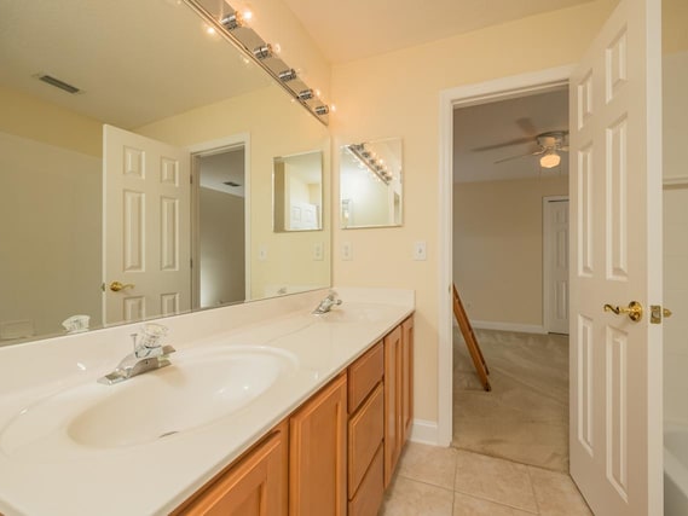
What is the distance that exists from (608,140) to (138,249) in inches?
67.9

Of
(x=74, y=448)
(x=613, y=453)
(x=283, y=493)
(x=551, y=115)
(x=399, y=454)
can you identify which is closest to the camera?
(x=74, y=448)

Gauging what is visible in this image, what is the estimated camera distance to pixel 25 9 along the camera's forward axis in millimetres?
682

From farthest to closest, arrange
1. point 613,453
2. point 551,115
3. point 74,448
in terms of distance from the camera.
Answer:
point 551,115, point 613,453, point 74,448

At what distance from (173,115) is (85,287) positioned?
0.60 metres

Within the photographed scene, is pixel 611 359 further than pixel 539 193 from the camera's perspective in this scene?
No

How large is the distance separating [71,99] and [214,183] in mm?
464

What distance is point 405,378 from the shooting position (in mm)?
1577

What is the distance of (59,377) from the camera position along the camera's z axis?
2.32ft

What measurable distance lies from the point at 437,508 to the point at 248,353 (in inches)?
44.1

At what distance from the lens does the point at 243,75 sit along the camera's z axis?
130 cm

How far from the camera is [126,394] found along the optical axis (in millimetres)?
680

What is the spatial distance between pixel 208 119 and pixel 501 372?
310 centimetres

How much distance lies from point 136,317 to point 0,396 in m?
0.31

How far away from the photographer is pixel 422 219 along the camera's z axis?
176cm

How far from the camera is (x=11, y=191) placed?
654mm

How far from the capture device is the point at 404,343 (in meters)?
1.56

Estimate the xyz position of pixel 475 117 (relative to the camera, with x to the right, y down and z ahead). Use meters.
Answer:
(1.21, -1.28, 2.66)

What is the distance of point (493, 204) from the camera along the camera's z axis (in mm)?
4567

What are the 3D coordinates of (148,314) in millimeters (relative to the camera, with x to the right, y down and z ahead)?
(-614, 178, 935)

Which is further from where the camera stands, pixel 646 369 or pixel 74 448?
pixel 646 369

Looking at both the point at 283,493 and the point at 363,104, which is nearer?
the point at 283,493

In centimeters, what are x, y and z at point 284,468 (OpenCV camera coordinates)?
(-12, 44, 62)
